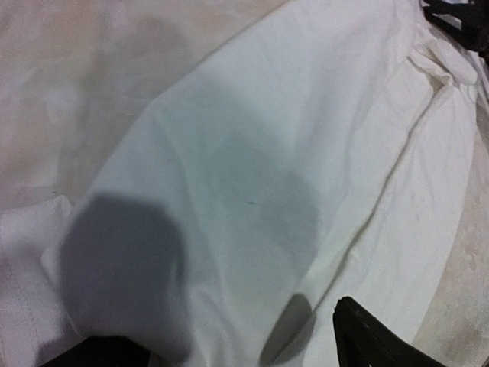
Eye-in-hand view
- I'm the arm. In my wrist camera, how far is the white cloth at pixel x=299, y=167 above or below where I'm pointing?
- 37 mm up.
- State the lateral offset of the white cloth at pixel x=299, y=167 with respect to the gripper tips.
- 29 mm to the right.
- How far away along the pointing direction is the white cloth at pixel x=299, y=167 from the gripper fingertips?
- About 59 mm.
